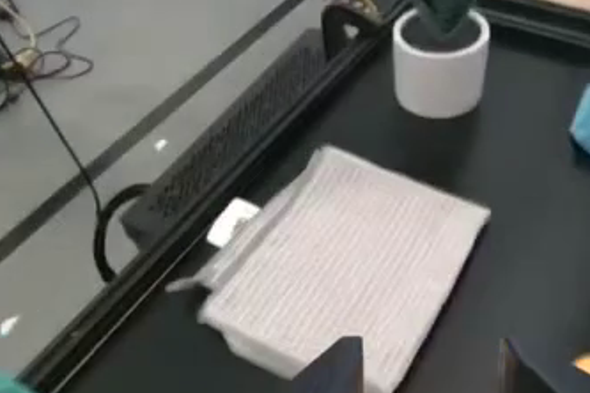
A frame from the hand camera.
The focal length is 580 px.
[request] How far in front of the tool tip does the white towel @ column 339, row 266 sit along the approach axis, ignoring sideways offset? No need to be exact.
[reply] 14 inches
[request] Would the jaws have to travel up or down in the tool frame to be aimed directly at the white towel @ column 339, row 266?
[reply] Down
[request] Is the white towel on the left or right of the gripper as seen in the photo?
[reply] Left
